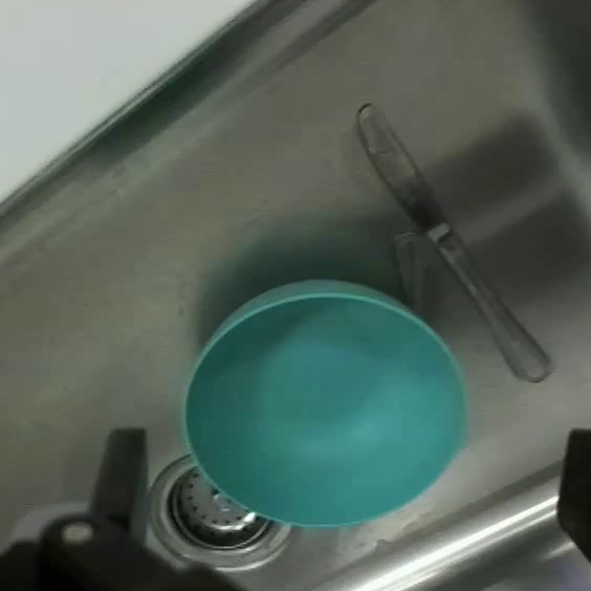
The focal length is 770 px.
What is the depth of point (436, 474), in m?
0.515
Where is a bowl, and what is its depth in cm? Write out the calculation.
Position in the image: (324, 409)
Edges: (243, 505), (406, 309)
Apparent size = sqrt((406 - 243)**2 + (505 - 309)**2) = 255 px
True size ~ 17.7 cm
Depth = focal length * true size / apparent size = 770 * 17.7 / 255 = 53.4 cm
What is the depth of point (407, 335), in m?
0.499
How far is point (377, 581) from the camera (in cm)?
60.1
